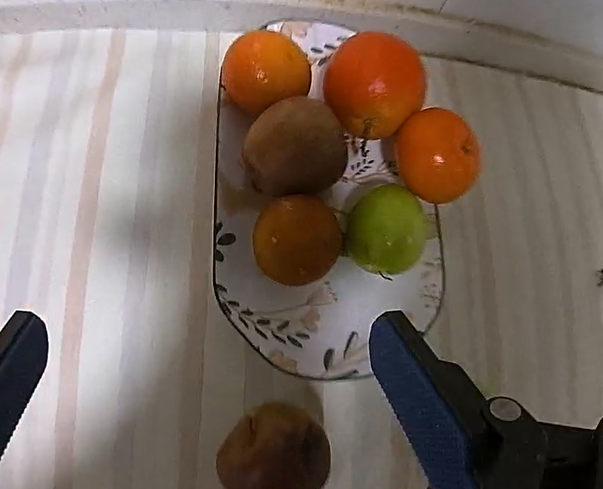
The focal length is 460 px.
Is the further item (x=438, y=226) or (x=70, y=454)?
(x=438, y=226)

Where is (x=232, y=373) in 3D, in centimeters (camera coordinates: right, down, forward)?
(-4.2, 8.4, 28.4)

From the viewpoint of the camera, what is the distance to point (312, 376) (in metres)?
0.267

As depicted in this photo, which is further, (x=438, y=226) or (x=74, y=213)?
(x=438, y=226)

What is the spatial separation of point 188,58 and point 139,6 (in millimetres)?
61

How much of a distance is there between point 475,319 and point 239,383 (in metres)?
0.184

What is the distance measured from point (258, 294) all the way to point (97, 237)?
0.379 feet

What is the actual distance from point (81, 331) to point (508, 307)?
32.0cm

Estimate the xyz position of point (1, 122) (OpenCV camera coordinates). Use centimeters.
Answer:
(-23.2, -9.2, 28.8)

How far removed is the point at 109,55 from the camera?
0.324 m

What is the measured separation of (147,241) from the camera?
293 millimetres

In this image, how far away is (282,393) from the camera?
0.943 feet

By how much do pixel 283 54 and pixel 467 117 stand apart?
19.5cm

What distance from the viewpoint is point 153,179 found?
1.004ft

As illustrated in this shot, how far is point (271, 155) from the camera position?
0.879 feet

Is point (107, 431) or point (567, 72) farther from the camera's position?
point (567, 72)

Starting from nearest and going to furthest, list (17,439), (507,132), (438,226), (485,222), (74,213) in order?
(17,439) → (74,213) → (438,226) → (485,222) → (507,132)

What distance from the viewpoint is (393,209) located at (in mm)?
278

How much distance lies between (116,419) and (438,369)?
0.767 feet

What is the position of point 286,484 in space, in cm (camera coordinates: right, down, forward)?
(-0.2, 12.8, 21.8)

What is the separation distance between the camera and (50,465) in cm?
23.7

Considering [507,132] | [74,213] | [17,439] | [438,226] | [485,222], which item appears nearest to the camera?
[17,439]

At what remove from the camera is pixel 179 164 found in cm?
31.3
